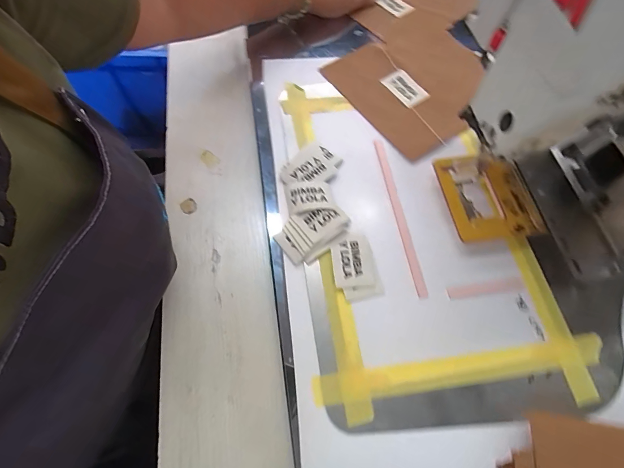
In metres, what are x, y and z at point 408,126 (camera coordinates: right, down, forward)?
(0.124, -0.139, 0.406)

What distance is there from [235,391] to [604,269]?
371 millimetres

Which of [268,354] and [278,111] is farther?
[278,111]

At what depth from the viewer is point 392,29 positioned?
1.632 feet

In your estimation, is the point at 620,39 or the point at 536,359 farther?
the point at 536,359

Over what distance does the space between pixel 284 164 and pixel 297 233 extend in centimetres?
8.9

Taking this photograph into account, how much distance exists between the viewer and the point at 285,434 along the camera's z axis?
0.280 meters

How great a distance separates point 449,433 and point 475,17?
1.257ft

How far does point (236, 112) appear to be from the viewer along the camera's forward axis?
1.384ft

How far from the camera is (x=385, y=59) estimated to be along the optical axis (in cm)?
45.2

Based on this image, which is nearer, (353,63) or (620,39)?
(620,39)

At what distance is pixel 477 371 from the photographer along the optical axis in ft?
0.947

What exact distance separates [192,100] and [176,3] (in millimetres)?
122

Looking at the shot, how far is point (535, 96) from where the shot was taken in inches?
9.32

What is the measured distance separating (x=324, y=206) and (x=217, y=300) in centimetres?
14.8

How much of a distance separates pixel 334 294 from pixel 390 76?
12.61 inches

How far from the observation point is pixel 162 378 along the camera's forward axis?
11.41 inches

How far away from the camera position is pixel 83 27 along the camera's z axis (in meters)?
0.247

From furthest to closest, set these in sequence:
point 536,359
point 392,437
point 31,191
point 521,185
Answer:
1. point 521,185
2. point 536,359
3. point 392,437
4. point 31,191

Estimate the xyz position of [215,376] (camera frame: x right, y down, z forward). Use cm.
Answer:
(-9.0, 13.3, 29.4)

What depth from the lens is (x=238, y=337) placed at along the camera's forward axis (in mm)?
312

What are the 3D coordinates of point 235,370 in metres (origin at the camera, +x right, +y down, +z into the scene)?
(-0.073, 0.129, 0.299)

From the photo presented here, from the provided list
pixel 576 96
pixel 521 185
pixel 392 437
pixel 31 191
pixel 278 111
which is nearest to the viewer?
pixel 31 191
